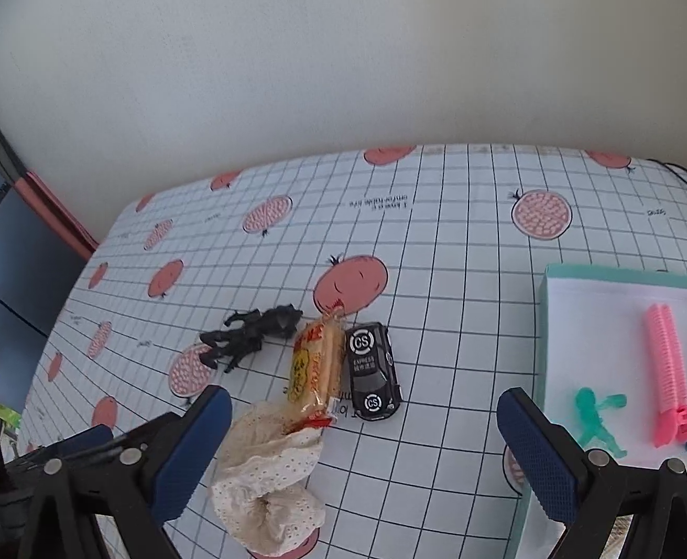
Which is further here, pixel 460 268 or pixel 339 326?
pixel 460 268

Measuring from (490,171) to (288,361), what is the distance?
29.1 cm

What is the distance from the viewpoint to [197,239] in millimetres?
441

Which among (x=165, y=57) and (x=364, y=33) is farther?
(x=165, y=57)

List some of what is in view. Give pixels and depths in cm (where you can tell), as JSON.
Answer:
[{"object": "cream lace cloth", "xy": [270, 480]}, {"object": "teal-rimmed white tray", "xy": [545, 339], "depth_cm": 18.2}, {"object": "yellow snack packet", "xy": [317, 370], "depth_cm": 21.2}, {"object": "pink comb", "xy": [668, 375]}, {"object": "black toy car", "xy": [373, 370], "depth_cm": 20.9}]

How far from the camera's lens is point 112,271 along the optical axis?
517mm

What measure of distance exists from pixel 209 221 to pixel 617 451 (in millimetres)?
534

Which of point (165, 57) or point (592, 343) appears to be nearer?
point (592, 343)

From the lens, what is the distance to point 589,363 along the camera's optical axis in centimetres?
17.4

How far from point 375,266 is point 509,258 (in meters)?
0.12

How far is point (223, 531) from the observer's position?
190 mm

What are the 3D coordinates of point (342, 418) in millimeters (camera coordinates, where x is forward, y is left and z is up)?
(223, 1, -102)

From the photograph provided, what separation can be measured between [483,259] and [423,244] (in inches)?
2.29

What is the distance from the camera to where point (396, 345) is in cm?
24.4

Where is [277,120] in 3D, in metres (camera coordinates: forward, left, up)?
(0.488, 0.113, 0.266)

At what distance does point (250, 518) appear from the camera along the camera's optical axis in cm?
18.1

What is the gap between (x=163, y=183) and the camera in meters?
0.72

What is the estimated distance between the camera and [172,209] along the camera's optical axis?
21.56 inches
